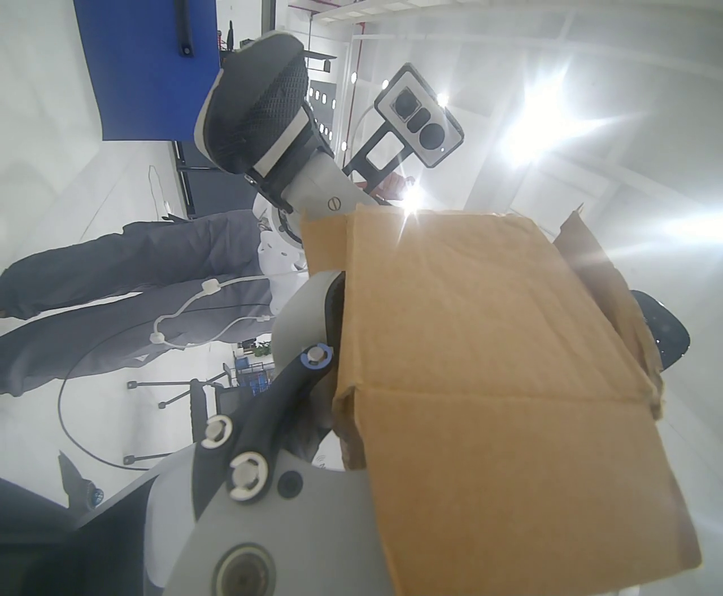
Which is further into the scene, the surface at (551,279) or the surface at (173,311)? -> the surface at (173,311)
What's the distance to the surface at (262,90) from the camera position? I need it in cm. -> approx. 9.9 cm
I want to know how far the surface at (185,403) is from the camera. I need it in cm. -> approx. 247.2 cm
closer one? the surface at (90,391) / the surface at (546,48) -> the surface at (90,391)
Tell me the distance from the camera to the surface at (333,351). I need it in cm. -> approx. 8.3 cm
